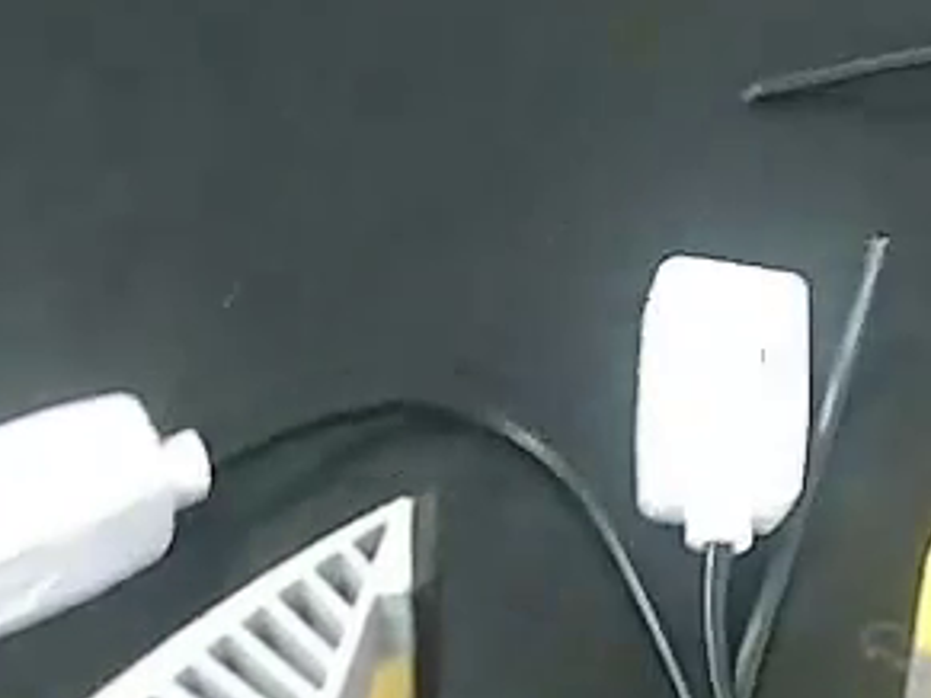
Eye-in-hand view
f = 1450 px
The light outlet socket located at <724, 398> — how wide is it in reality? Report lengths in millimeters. I'd say 33 mm.
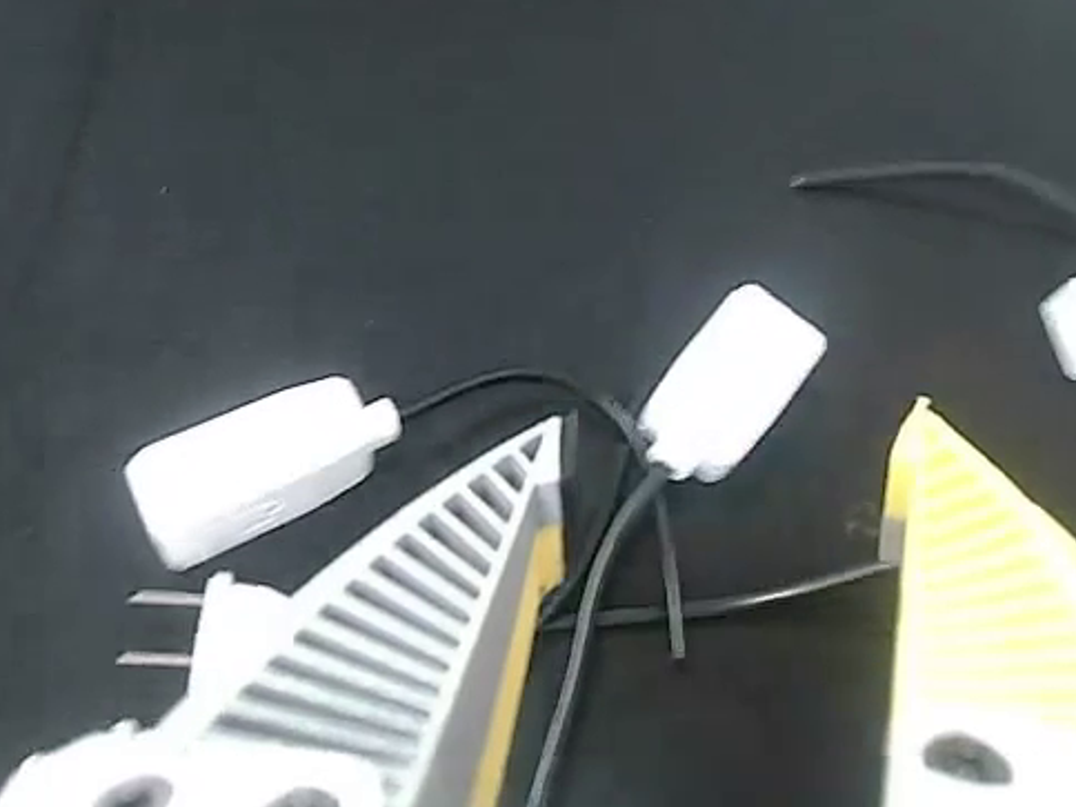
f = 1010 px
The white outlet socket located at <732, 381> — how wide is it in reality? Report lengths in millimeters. I'd say 32 mm.
